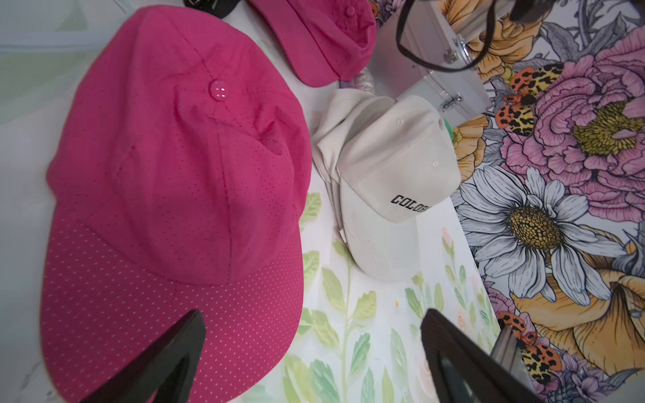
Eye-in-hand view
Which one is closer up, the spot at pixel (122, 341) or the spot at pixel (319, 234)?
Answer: The spot at pixel (122, 341).
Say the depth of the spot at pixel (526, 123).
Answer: About 55.5 cm.
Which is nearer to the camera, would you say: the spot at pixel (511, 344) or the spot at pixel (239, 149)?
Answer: The spot at pixel (239, 149) is closest.
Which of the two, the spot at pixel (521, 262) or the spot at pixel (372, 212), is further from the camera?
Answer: The spot at pixel (521, 262), I'd say.
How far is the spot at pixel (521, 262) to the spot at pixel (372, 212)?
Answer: Close to 52.8 cm.
